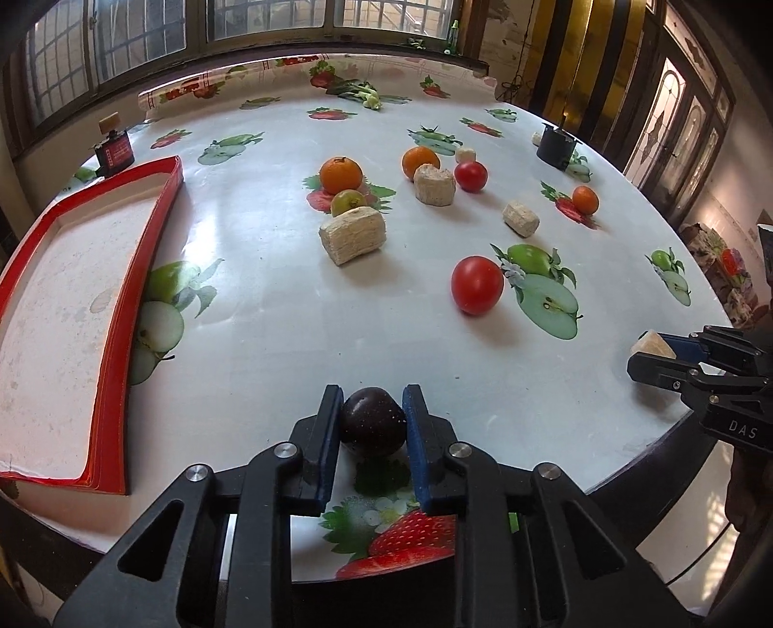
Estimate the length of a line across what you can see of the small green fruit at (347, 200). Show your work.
Physical size ~ 2.3 cm
Edge pixels: (330, 207), (362, 195)
Size in the image = sqrt((362 - 330)**2 + (207 - 195)**2) = 34 px
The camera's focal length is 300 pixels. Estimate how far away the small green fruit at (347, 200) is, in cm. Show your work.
Depth = focal length * physical size / size in the image = 300 * 2.3 / 34 = 20.3 cm
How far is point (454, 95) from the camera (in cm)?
59.3
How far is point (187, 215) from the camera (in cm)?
21.0
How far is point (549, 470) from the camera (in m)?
0.07
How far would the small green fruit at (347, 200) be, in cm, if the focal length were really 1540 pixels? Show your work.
Depth = focal length * physical size / size in the image = 1540 * 2.3 / 34 = 104.2 cm
